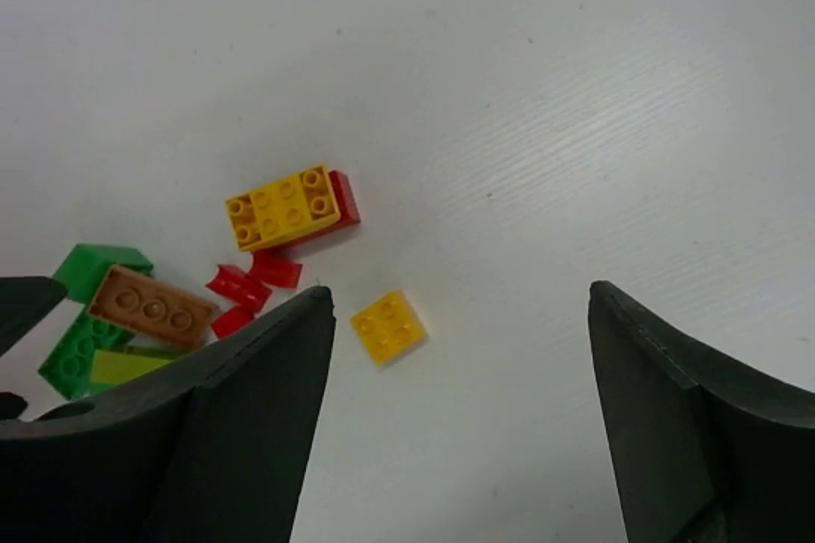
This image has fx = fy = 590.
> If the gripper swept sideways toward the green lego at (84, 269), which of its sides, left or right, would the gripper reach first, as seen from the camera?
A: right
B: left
A
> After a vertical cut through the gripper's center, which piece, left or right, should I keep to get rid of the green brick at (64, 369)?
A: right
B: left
A
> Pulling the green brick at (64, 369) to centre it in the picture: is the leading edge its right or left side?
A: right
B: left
A
